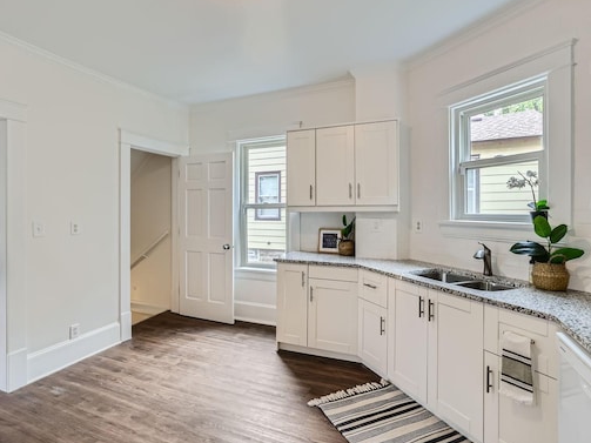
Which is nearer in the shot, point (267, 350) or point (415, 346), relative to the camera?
point (415, 346)

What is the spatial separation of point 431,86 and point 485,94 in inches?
21.7

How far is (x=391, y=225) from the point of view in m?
3.24

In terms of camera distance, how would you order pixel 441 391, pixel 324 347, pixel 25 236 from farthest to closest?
pixel 324 347 → pixel 25 236 → pixel 441 391

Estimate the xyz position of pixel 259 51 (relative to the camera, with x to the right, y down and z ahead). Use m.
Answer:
(-0.31, -1.42, 2.88)

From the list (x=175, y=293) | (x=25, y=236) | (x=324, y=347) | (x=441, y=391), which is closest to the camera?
(x=441, y=391)

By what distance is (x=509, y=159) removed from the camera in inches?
99.9

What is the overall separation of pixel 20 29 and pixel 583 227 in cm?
387

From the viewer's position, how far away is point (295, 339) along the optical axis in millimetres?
3242

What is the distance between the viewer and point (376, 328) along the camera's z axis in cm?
277

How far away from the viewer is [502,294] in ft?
6.51

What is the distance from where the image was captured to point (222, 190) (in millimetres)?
4087

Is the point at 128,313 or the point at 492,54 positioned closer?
the point at 492,54

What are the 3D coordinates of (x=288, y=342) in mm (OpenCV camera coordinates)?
(-73, 1144, 3281)

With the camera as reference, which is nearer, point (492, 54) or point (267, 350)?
point (492, 54)

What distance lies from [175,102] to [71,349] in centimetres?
288

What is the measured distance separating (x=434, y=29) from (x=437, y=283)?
1870 mm

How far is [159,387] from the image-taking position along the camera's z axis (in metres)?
2.61

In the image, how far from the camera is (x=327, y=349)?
314 centimetres

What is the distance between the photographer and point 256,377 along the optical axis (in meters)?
2.79

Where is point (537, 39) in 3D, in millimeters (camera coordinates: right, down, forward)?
(1533, -1157, 2282)

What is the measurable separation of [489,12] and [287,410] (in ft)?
9.92

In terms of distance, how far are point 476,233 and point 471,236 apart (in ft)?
0.16
